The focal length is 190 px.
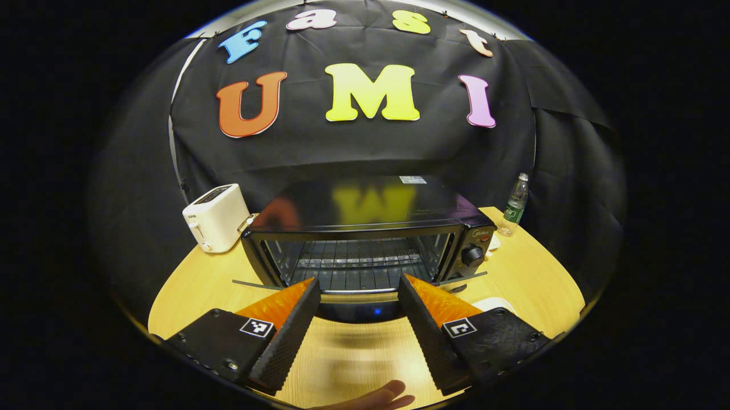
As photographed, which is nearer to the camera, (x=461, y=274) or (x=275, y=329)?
(x=275, y=329)

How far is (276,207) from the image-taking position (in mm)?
240

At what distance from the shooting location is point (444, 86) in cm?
48.2

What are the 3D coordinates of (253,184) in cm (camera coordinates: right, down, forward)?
(-40.7, -10.4, 58.5)

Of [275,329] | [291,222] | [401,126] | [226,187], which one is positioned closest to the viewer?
[275,329]

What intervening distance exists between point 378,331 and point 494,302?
0.220 m

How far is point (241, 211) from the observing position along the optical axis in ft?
1.577

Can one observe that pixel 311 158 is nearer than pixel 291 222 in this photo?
No

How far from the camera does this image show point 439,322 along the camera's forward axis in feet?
0.235

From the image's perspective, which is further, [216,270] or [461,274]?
[216,270]

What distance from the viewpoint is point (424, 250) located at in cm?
30.2

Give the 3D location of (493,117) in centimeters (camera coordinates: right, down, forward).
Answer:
(56.0, -44.9, 53.3)

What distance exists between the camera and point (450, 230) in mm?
193

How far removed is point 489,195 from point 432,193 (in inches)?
25.86

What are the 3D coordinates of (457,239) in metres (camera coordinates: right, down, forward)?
(0.119, 0.044, 0.203)

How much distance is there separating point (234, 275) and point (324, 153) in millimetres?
493

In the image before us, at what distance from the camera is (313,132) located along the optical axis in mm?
536

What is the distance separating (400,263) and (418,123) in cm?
52.4

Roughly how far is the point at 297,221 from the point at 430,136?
58.0 cm

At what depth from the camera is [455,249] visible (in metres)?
0.211

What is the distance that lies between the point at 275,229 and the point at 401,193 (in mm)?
189

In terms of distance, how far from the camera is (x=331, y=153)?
575 millimetres

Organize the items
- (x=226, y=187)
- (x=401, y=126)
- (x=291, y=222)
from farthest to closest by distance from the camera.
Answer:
(x=401, y=126), (x=226, y=187), (x=291, y=222)
